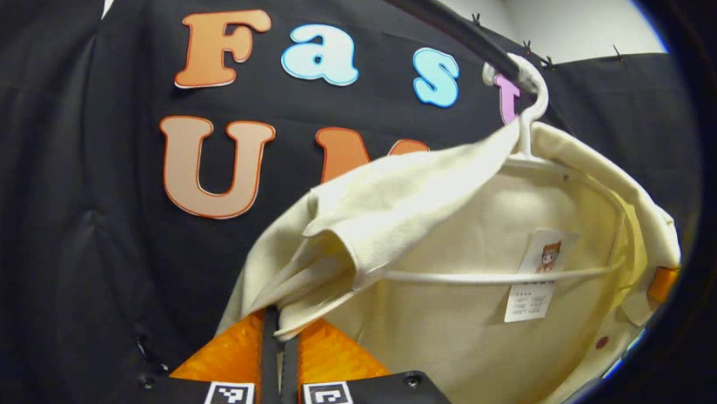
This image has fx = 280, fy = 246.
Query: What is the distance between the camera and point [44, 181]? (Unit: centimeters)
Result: 34.2 cm
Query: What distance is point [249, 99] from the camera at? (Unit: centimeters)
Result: 66.8 cm
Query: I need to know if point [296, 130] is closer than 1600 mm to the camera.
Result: yes
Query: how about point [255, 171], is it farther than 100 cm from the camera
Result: no
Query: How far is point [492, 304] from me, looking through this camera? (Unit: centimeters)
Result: 16.5 cm
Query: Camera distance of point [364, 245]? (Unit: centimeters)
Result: 11.2 cm
